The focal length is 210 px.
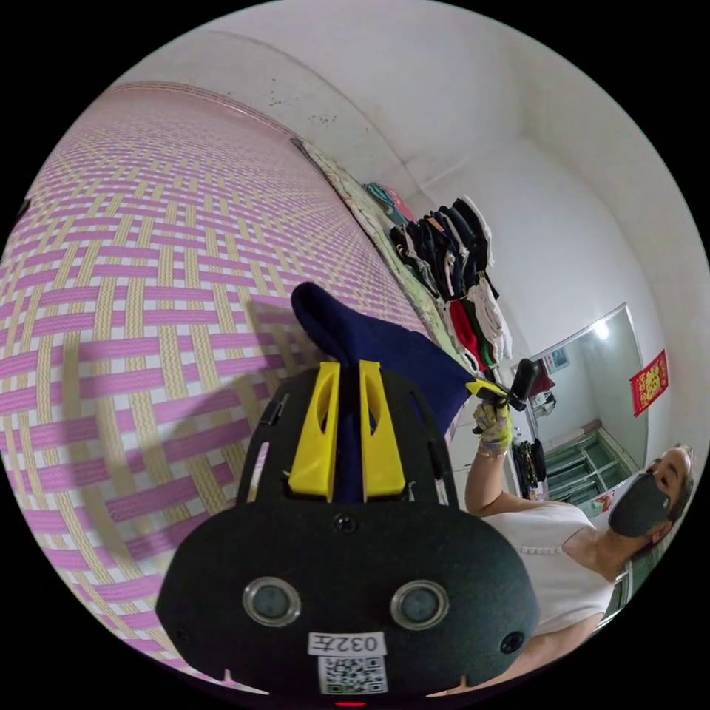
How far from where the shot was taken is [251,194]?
324mm

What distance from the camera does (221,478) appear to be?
0.402 feet

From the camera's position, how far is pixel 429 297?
932 mm

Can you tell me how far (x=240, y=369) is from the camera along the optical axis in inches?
7.05

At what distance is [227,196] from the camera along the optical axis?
0.26 m

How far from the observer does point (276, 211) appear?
0.37m

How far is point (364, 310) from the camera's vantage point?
0.46m

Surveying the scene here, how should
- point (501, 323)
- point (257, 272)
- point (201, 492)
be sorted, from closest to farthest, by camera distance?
point (201, 492) → point (257, 272) → point (501, 323)

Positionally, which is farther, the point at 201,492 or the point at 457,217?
the point at 457,217

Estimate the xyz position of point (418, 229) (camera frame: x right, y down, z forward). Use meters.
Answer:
(0.313, -0.685, 0.923)

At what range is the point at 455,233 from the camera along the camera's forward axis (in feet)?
2.89

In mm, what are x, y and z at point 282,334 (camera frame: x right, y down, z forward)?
(-92, -34, 240)

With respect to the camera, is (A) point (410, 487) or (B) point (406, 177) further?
(B) point (406, 177)

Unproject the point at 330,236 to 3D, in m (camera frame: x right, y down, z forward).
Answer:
(-0.081, -0.364, 0.535)

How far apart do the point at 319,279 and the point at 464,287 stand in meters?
1.11

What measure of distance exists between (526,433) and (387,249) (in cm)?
233.2

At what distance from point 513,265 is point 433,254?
1465 millimetres

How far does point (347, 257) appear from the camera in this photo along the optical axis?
1.826ft

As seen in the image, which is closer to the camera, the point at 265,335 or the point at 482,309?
the point at 265,335

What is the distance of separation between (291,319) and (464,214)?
1.15 metres

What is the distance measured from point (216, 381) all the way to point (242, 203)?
0.36 m

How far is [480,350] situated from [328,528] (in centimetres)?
101.5

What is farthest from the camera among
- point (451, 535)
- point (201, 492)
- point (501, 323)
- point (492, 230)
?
point (492, 230)
